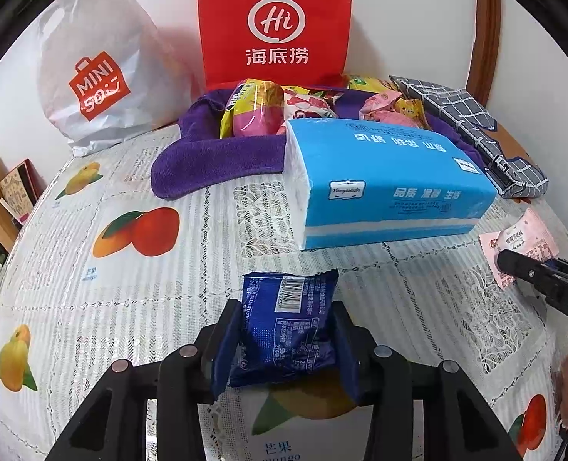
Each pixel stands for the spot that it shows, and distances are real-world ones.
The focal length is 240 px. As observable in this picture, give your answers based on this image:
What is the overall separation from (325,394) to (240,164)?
179 millimetres

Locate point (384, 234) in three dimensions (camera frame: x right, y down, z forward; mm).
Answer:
(67, 2, 148)

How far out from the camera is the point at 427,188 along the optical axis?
0.388 ft

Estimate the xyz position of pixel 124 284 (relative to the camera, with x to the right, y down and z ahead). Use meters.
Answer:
(-0.108, 0.034, 0.130)

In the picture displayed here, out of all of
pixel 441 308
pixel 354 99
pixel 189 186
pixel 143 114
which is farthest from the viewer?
pixel 354 99

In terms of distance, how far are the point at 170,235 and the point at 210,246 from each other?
0.116ft

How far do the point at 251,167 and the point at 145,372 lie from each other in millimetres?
174

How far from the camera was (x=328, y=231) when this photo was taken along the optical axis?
13.7 centimetres

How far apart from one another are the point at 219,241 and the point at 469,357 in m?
0.181

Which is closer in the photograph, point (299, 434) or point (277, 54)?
point (299, 434)

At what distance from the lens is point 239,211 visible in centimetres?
17.6

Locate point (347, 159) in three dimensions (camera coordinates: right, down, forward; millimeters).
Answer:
(34, -39, 121)

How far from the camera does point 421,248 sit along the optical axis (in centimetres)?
15.4

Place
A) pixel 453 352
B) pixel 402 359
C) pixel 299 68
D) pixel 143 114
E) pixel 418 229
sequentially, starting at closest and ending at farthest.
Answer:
pixel 402 359, pixel 453 352, pixel 418 229, pixel 143 114, pixel 299 68

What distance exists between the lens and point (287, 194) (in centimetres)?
18.2

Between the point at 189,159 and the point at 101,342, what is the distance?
6.03 inches

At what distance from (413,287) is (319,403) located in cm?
9.2

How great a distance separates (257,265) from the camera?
0.144 metres

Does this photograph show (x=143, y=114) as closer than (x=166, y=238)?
No

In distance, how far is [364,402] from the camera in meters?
0.058

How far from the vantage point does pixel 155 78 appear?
250 mm

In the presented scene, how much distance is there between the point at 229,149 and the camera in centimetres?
18.5

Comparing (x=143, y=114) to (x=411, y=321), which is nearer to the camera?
(x=411, y=321)
